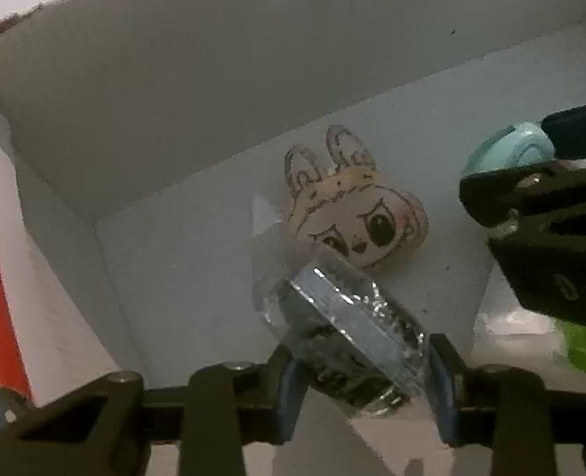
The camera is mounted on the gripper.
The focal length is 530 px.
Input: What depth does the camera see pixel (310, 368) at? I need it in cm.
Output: 13.3 centimeters from the camera.
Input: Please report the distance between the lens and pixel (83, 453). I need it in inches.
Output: Looks like 2.7 inches.
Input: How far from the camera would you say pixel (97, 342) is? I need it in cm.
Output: Somewhere near 15.6 centimeters.
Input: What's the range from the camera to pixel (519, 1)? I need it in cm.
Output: Depth: 21.2 centimeters.
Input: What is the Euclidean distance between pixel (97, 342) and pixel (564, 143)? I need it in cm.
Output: It's about 17.0 centimeters.
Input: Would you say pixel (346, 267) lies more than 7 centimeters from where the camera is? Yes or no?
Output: Yes.
